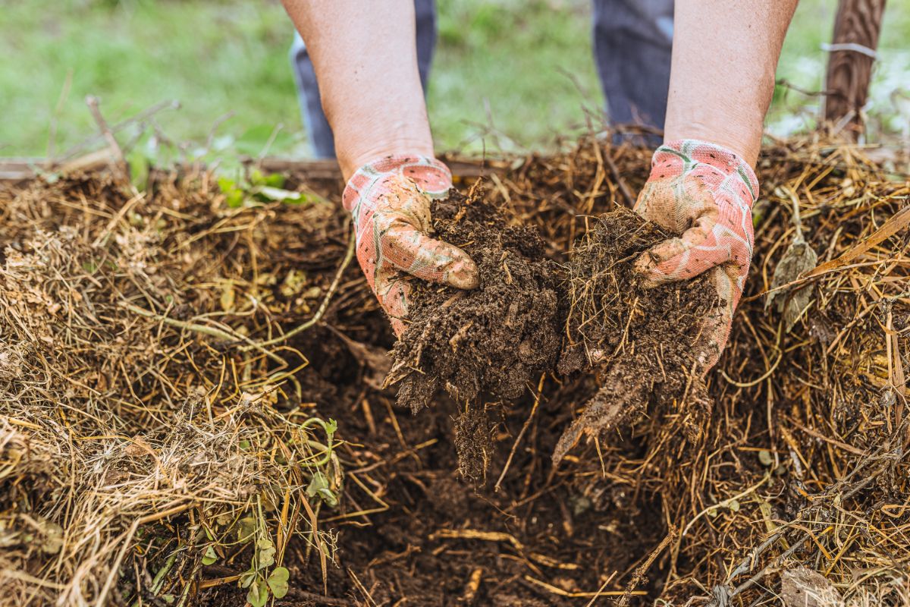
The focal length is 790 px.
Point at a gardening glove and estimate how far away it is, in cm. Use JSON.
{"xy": [702, 227], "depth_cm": 52.7}
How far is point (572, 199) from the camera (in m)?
0.719
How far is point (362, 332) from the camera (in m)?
0.687
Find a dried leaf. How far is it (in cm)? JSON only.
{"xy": [789, 274], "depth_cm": 60.4}
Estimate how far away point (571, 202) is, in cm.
71.8
